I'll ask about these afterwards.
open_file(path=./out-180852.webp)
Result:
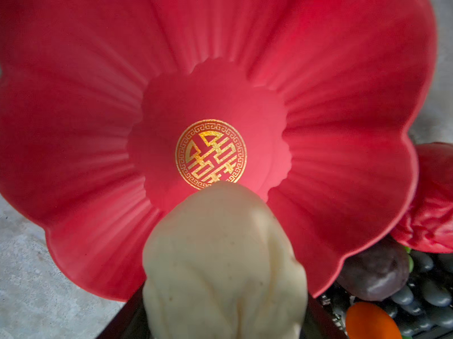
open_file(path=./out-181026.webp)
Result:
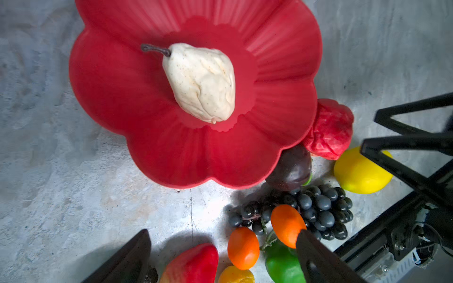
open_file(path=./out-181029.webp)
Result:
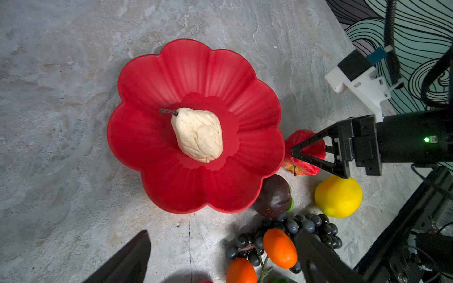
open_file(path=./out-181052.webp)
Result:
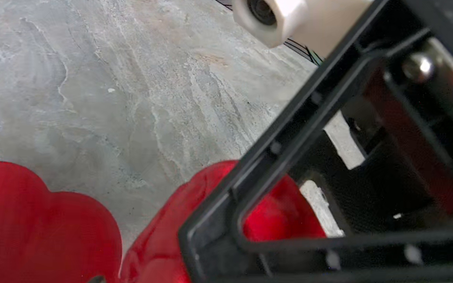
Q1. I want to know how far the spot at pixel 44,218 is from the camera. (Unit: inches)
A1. 10.7 in.

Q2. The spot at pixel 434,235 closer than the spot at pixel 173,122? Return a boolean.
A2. True

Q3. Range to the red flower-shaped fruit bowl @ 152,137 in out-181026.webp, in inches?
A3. 6.2 in.

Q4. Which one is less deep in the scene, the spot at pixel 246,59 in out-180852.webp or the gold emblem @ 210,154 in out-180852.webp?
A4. The spot at pixel 246,59 in out-180852.webp.

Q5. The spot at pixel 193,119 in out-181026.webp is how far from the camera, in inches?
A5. 7.8 in.

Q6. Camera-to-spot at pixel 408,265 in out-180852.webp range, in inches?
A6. 5.9 in.

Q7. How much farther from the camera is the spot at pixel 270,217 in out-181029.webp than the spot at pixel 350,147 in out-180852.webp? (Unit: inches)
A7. 4.0 in.

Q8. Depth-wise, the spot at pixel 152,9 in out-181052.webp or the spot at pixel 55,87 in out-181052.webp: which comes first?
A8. The spot at pixel 55,87 in out-181052.webp.

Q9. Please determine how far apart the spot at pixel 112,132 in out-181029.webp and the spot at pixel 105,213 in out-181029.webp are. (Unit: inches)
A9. 4.0 in.

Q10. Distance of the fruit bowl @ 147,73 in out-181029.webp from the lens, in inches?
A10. 9.1 in.

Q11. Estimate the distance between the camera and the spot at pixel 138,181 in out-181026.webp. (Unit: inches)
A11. 7.5 in.

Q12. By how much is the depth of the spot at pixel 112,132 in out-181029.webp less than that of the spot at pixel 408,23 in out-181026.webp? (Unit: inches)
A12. 4.5 in.

